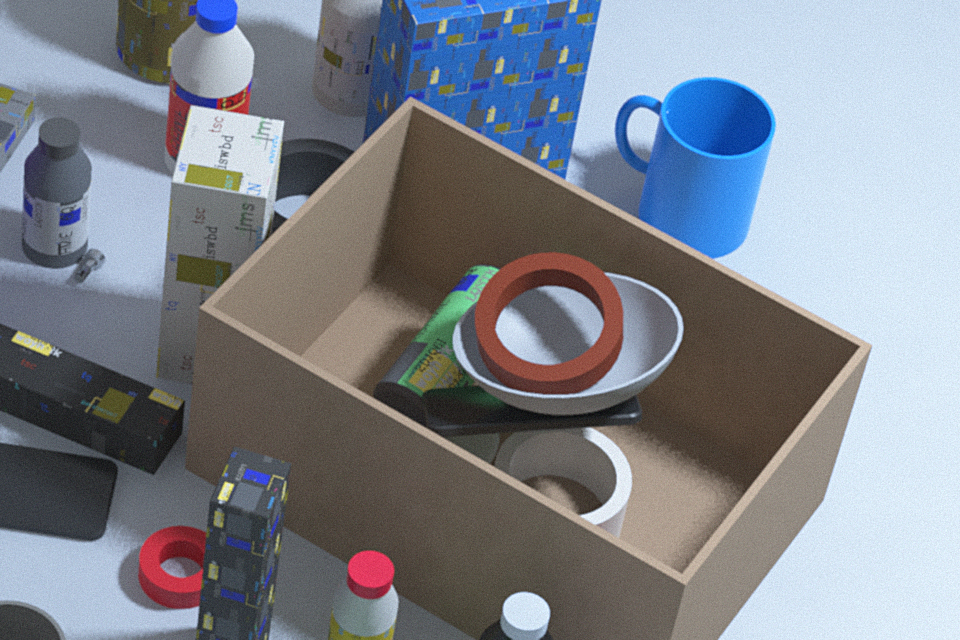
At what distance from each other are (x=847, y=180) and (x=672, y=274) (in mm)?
338

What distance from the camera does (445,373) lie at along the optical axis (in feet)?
7.706

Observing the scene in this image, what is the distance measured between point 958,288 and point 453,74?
0.434 meters

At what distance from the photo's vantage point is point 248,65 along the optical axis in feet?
8.169

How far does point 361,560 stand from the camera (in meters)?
2.196

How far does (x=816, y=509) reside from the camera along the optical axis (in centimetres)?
241.5

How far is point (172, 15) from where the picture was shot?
8.419ft

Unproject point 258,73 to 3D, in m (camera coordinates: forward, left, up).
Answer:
(2.647, 0.175, 0.194)

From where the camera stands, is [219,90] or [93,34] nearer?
[219,90]

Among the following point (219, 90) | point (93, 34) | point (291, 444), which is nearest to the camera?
point (291, 444)

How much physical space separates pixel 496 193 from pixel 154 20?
338 mm

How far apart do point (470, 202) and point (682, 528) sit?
11.07 inches

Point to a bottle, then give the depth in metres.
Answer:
(56,197), 2.426 metres

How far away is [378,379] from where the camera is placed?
2445 mm

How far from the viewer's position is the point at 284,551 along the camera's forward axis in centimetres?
233.3

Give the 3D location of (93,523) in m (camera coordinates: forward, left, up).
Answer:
(2.318, 0.267, -0.140)

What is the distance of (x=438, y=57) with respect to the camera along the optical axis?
8.022ft

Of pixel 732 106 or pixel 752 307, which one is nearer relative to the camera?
pixel 752 307
